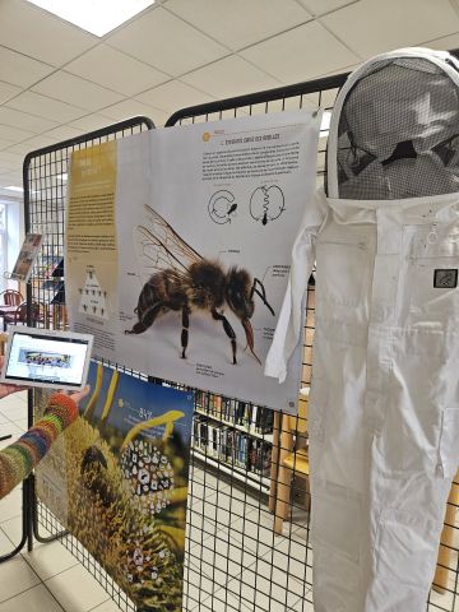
- is the ceiling tile at (166,42) behind the screen displaying image depth-wise
- Yes
- Tell me if the spot at (228,262) is beyond 0.69 metres from the camera.
- Yes
- Estimate the distance between the camera and the spot at (79,517). Use a full sentence.
- The distance from the camera to the spot at (79,517) is 1.82 metres.
- If you measured straight from the screen displaying image at (46,360) to the ceiling tile at (166,42) with a ruler, what would you get? Use a full sentence.
- distance from the screen displaying image at (46,360) to the ceiling tile at (166,42) is roughly 1.84 metres
